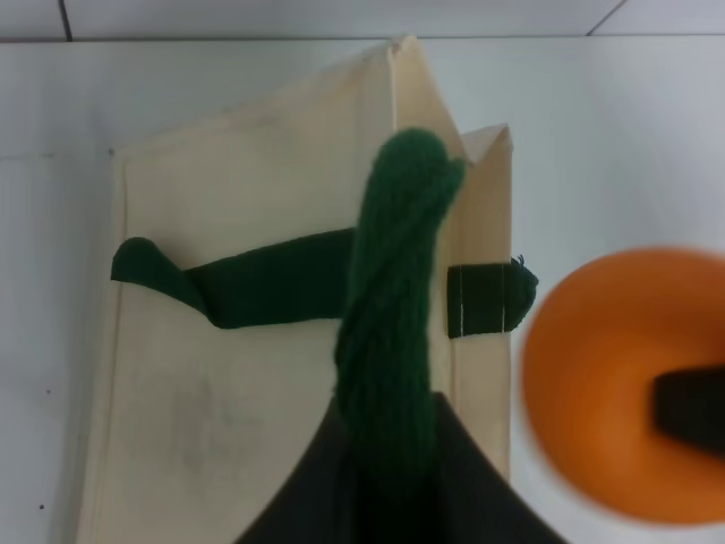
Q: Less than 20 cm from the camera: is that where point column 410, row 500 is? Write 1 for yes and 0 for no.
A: 1
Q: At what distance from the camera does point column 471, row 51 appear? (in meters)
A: about 0.476 m
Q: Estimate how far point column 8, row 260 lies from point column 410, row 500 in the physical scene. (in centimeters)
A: about 35.0 cm
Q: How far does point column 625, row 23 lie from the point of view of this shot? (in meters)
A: about 0.501 m
